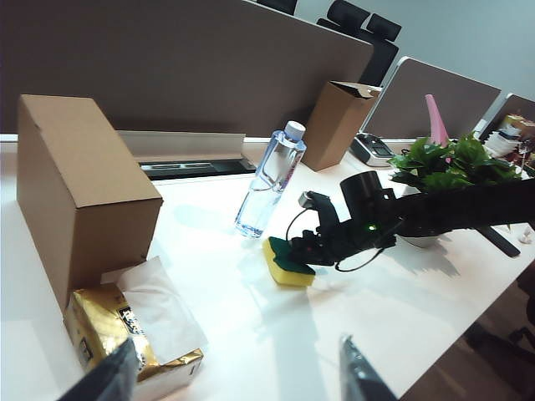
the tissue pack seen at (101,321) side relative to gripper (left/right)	Left
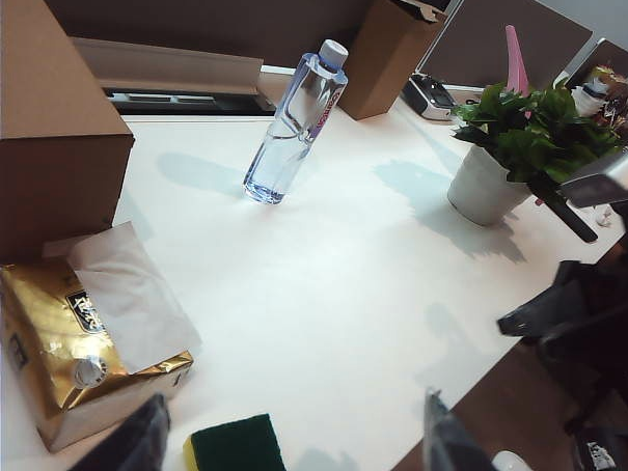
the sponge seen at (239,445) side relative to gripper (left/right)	Left
